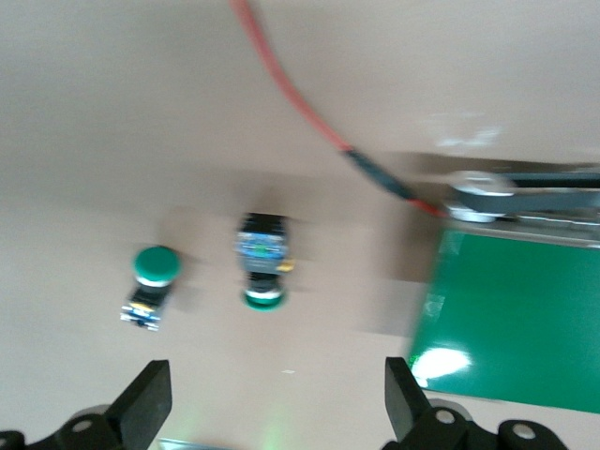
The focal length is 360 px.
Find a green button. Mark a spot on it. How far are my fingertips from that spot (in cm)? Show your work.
Where the fingertips would meet: at (280, 366), depth ≈ 16.4 cm
Green button: at (157, 264), depth ≈ 31.1 cm
Ahead = object depth - fingertip depth = 31.1 - 16.4 = 14.7 cm
Right of the fingertips ≈ -11.5 cm
Down from the fingertips ≈ -3.2 cm
Straight-line distance = sqrt(ahead^2 + right^2 + down^2) = sqrt(14.7^2 + (-11.5)^2 + (-3.2)^2) = 18.9 cm
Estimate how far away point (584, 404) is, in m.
0.267
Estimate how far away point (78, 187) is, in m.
0.302
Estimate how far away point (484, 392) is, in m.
0.276
